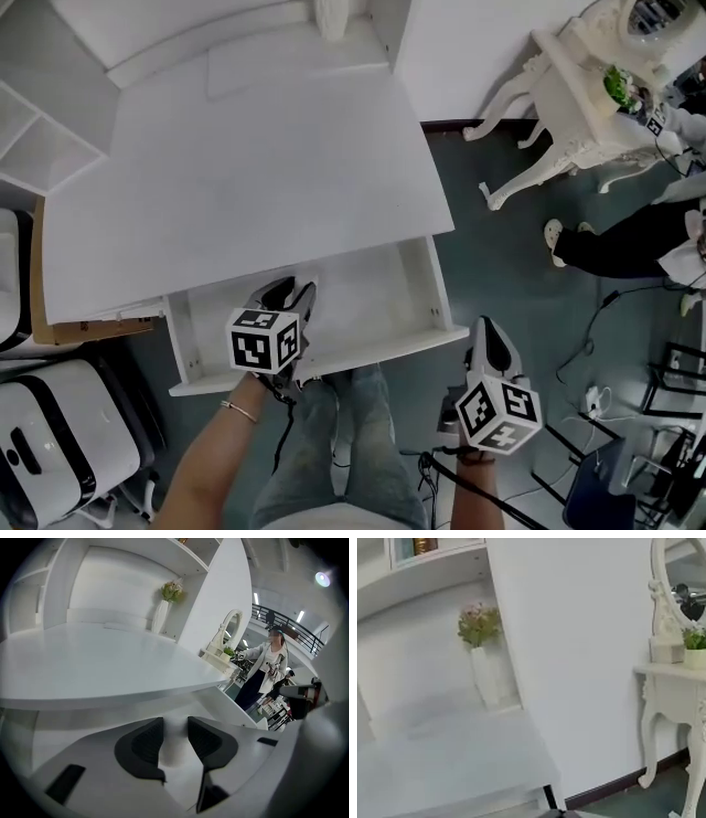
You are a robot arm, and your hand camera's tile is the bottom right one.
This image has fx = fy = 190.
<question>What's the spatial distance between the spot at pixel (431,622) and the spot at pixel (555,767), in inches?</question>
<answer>around 29.7 in</answer>
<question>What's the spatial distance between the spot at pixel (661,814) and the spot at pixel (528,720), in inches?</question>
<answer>around 36.7 in</answer>
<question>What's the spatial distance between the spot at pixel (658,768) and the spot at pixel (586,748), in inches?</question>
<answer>around 23.3 in</answer>
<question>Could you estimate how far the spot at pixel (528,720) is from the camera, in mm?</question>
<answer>around 500 mm</answer>
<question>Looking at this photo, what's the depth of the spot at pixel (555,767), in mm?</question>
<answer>around 271 mm</answer>
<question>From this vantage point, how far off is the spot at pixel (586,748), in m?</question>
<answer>around 0.919 m</answer>
